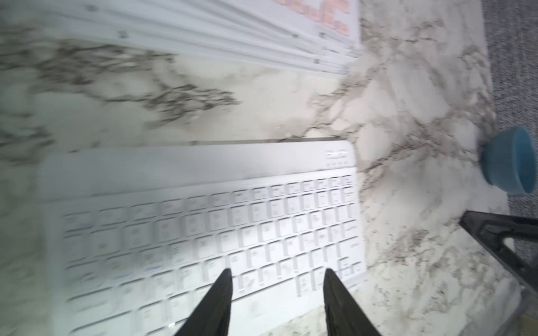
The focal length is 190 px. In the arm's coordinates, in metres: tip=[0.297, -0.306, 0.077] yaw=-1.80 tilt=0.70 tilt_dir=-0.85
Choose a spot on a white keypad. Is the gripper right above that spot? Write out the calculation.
White keypad: at (203, 218)
Going straight down, the gripper lands at: (240, 243)
Offset right in the picture: about -0.028 m
Offset up in the picture: about 0.020 m
Picture right, in the arm's axes = (cos(yaw), sin(yaw)) = (cos(-1.80), sin(-1.80)) = (-0.227, -0.974)
Picture up, in the arm's axes = (-sin(yaw), cos(yaw)) = (0.974, -0.227)
Move = offset right * picture right + offset up * picture up = -0.028 * (-0.227, -0.974) + 0.020 * (0.974, -0.227) = (0.026, 0.023) m
Target = tip + move = (0.297, -0.306) + (0.026, 0.023) = (0.323, -0.283) m
Length of the move = sqrt(0.026^2 + 0.023^2) = 0.035 m
Lined up (within 0.02 m)? 0.035 >= 0.02, so no
